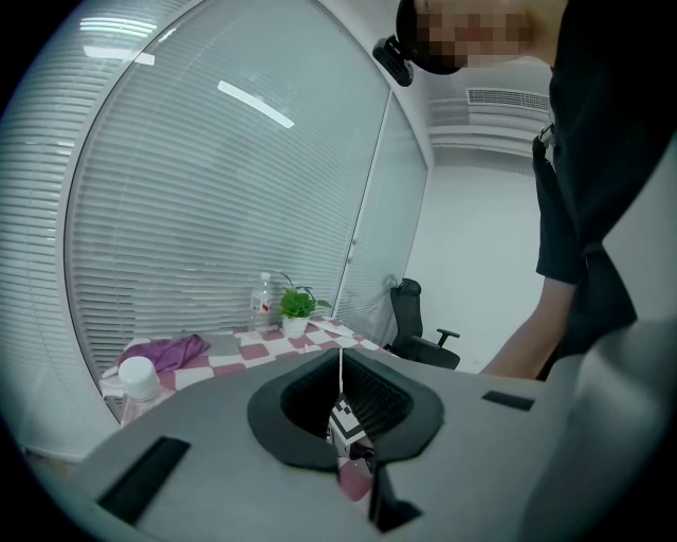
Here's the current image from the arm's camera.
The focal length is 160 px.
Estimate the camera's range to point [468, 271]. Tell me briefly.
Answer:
The camera is 1.46 m from point [468, 271].
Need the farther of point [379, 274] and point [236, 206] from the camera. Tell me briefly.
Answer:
Point [379, 274] is further away.
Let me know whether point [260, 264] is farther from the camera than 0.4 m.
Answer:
yes
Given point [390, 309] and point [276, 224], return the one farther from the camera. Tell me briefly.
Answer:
Point [390, 309], I'd say.
